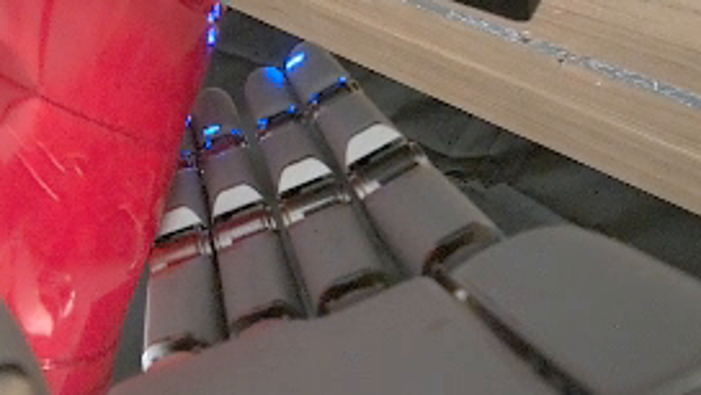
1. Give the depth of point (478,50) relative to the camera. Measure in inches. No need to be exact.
19
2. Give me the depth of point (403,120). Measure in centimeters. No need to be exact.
73
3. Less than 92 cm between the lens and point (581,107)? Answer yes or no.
Yes
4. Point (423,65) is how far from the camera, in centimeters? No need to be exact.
59
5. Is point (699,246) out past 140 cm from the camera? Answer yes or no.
No
